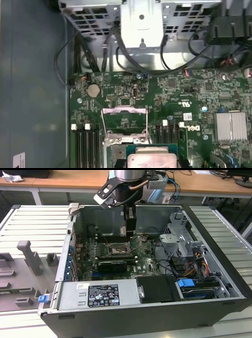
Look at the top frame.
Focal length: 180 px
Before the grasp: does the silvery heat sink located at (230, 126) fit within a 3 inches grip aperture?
yep
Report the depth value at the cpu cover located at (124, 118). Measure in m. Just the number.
0.280
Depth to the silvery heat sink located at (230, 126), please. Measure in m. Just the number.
0.267
